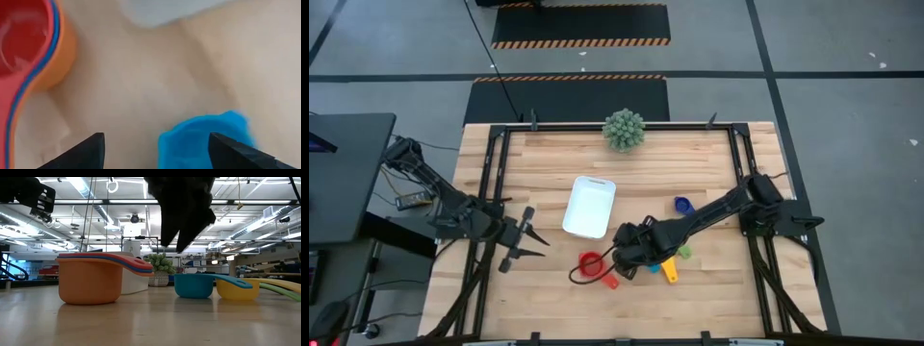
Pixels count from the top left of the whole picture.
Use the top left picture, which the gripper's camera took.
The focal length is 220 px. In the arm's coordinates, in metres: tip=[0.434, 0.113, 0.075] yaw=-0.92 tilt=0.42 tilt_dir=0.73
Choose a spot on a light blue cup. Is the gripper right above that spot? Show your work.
Light blue cup: at (198, 165)
Where the gripper would land: (155, 130)
Gap right in the image ≈ 0.038 m
Gap up in the image ≈ -0.030 m
Image right, in the arm's axes = (cos(yaw), sin(yaw)) = (cos(-0.92), sin(-0.92)) = (0.606, -0.796)
Image up, in the arm's axes = (-sin(yaw), cos(yaw)) = (0.796, 0.606)
Move = gap right × image right + gap up × image up = 0.038 × (0.606, -0.796) + (-0.030) × (0.796, 0.606) = (-0.001, -0.048) m
Target = tip + move = (0.434, 0.113) + (-0.001, -0.048) = (0.433, 0.065) m
Length of the move = √((-0.001)² + (-0.048)²) = 0.048 m
Lined up (within 0.02 m)? 0.048 ≥ 0.02, so no
